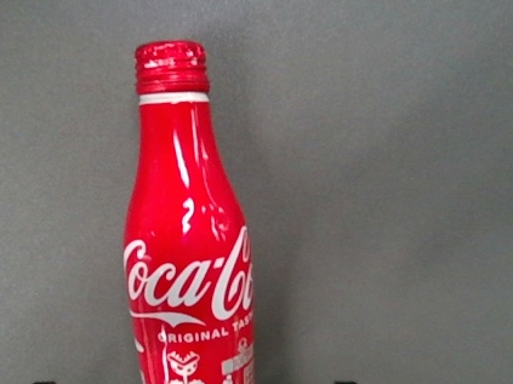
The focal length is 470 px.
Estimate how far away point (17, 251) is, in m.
0.216
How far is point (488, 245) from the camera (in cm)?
22.4
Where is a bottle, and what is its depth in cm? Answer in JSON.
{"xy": [186, 242], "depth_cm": 16.9}
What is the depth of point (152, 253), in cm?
17.1
